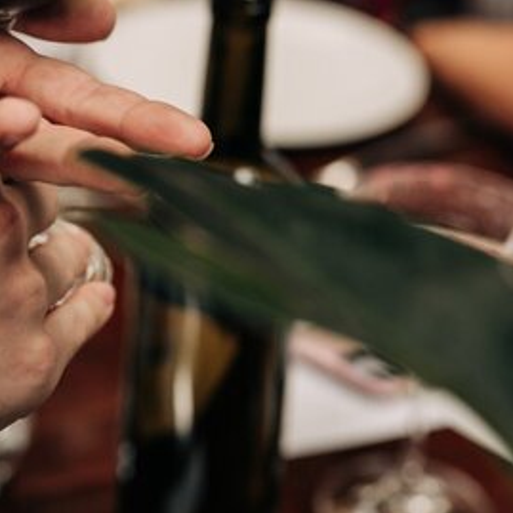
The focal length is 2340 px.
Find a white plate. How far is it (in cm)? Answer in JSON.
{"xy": [304, 65], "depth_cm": 172.2}
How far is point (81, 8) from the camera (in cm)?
115.8
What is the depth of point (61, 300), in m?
1.067
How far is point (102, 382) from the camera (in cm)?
133.7
